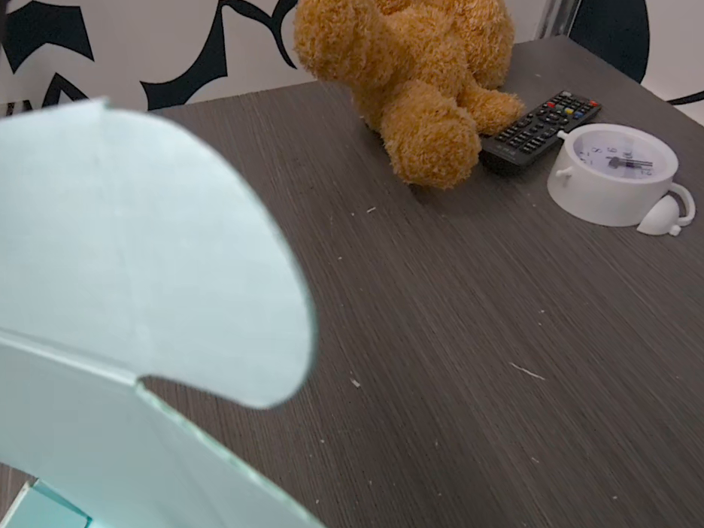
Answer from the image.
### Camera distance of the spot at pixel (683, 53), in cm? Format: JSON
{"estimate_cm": 65.5}

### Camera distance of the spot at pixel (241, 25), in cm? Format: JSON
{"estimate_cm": 64.2}

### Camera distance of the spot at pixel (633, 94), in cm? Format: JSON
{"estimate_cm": 64.6}

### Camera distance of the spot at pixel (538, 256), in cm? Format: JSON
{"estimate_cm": 45.0}

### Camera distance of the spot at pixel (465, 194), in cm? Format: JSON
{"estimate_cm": 50.2}

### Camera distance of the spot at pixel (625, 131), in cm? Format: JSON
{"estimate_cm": 50.9}

